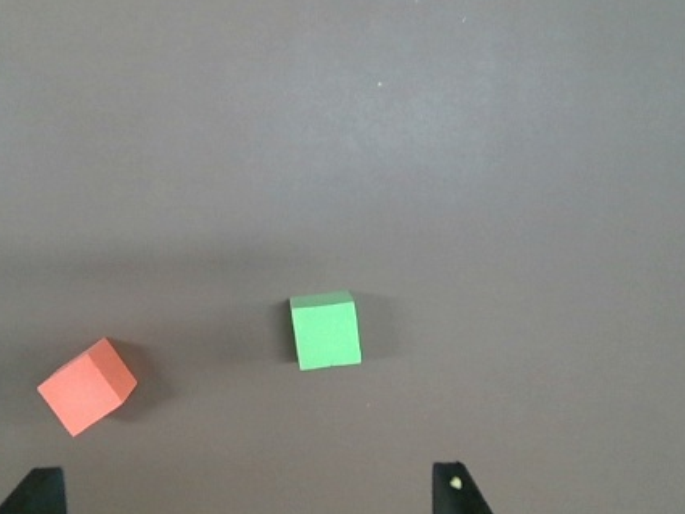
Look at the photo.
depth at the point at <461, 190>: 63 cm.
the point at <62, 352> z-depth: 62 cm.
camera-to-point at <605, 165> distance: 64 cm.
range to the point at <245, 208>: 62 cm.
camera depth of the point at <187, 479>: 65 cm.
viewer distance to the point at <648, 503>: 69 cm.
distance camera to the point at <410, 503>: 67 cm.
